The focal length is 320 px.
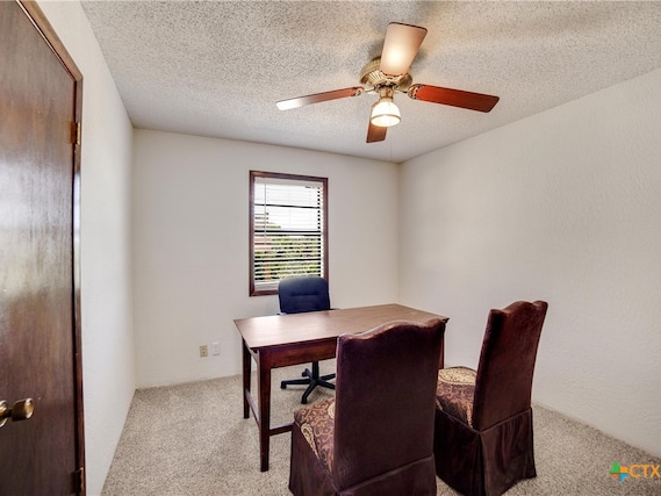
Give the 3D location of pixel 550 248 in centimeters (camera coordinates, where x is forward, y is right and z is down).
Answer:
(255, 180, 0)

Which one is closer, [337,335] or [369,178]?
[337,335]

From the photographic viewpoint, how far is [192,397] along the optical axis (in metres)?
2.83

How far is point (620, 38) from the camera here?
1662 millimetres

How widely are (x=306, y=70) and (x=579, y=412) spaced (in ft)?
10.3

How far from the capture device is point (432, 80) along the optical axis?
2125mm

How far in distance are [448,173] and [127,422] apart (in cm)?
375

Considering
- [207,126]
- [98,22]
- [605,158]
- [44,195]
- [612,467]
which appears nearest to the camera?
[44,195]

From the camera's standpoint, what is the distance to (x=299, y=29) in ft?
5.32

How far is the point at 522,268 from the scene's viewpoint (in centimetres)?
276

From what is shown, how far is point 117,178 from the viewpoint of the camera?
2.31m

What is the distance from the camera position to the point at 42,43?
1074 millimetres

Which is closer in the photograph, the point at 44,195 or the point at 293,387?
the point at 44,195

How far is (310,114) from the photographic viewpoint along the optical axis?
269 centimetres

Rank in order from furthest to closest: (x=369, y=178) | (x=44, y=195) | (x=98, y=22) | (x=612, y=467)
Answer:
1. (x=369, y=178)
2. (x=612, y=467)
3. (x=98, y=22)
4. (x=44, y=195)

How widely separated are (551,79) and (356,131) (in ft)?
5.25

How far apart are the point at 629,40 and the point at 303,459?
9.17ft

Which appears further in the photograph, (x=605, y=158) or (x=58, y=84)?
(x=605, y=158)

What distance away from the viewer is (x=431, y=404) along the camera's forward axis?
1449 millimetres

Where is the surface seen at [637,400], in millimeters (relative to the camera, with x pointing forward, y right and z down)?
(2042, 2020, 1002)

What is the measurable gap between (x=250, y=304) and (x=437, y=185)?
2.53 metres

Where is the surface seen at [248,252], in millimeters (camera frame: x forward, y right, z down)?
(3422, -885, 51)

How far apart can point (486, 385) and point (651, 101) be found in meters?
2.10
